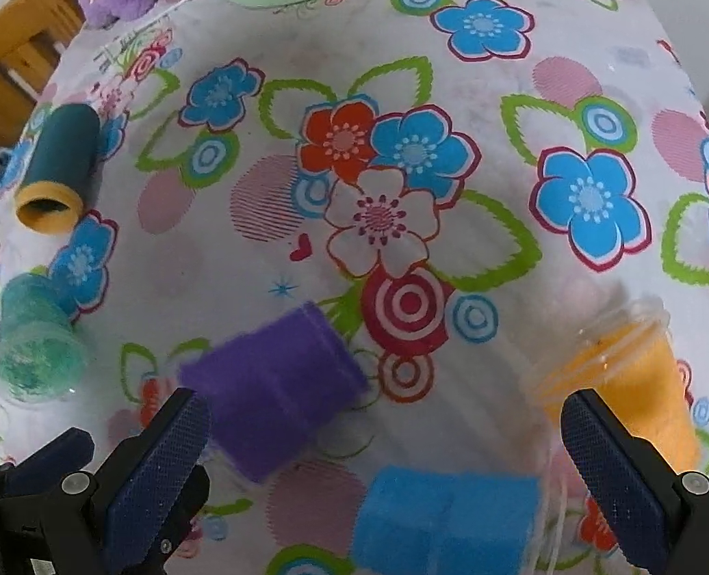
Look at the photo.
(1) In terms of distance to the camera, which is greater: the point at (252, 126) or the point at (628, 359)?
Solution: The point at (252, 126).
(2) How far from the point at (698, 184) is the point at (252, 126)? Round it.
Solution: 32 cm.
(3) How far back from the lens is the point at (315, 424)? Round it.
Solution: 18 cm.
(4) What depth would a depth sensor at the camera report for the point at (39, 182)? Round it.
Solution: 26 cm.
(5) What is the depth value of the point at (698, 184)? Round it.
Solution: 21 cm.
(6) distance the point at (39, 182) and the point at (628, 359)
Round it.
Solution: 39 cm.
